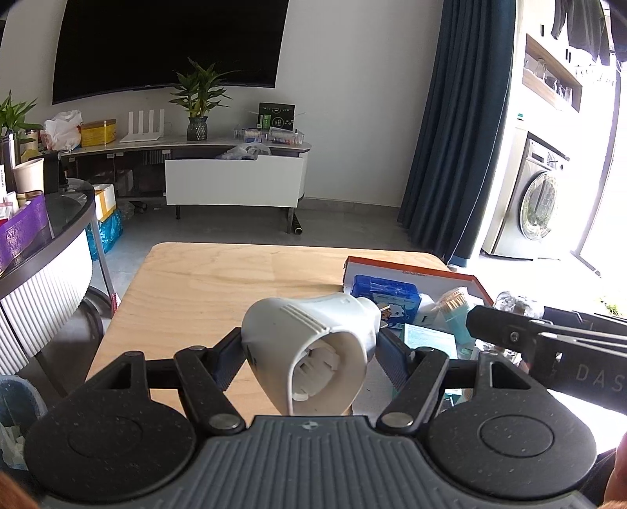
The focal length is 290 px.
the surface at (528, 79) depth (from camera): 5 feet.
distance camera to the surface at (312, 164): 5 feet.
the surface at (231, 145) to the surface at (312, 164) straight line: 2 feet.
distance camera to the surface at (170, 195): 4 feet.
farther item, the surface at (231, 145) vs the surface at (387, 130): The surface at (387, 130).
